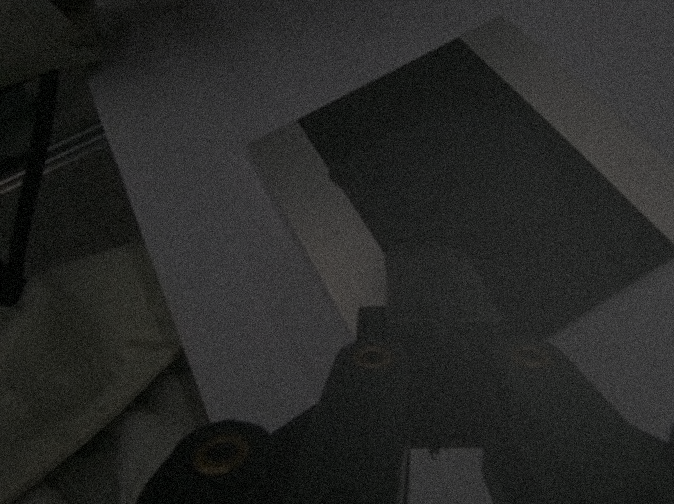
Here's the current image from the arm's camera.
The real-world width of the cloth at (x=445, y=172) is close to 92mm.
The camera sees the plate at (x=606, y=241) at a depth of 198mm.
